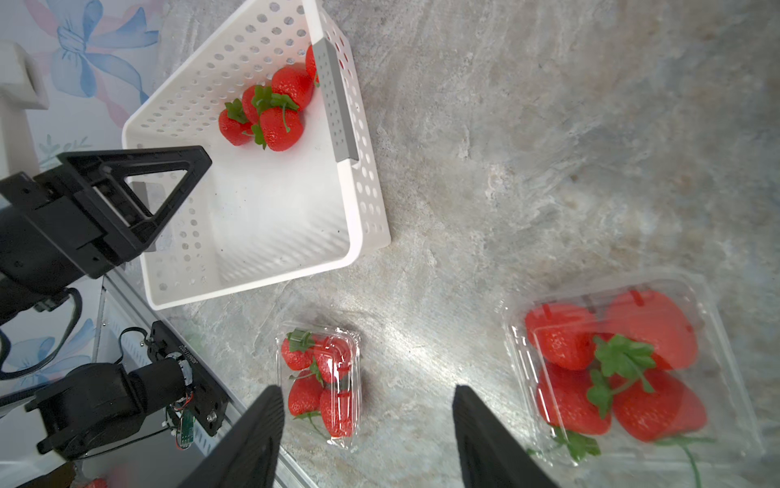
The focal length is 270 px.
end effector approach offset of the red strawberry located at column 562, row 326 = 7 centimeters
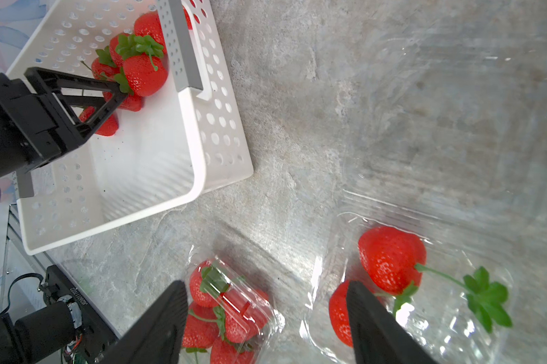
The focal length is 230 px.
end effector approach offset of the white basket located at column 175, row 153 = 18 centimeters
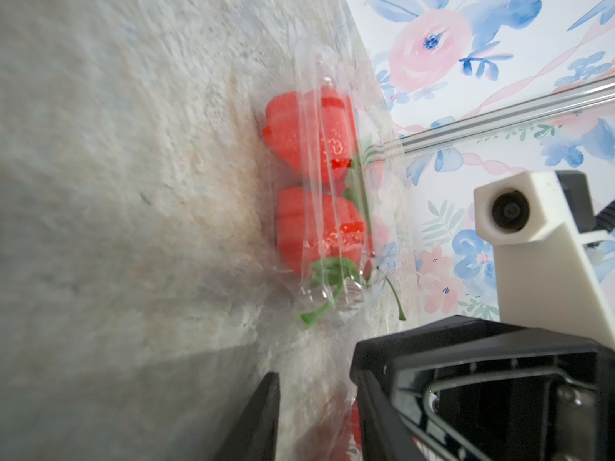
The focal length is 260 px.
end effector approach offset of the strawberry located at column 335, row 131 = 5 centimeters
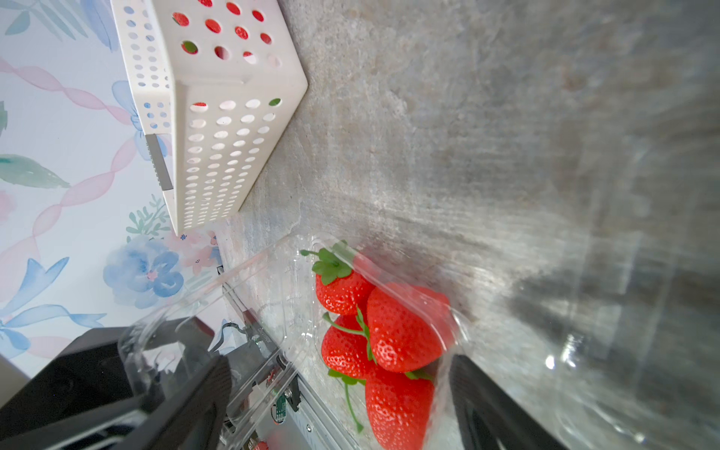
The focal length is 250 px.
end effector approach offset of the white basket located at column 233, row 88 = 9 centimeters
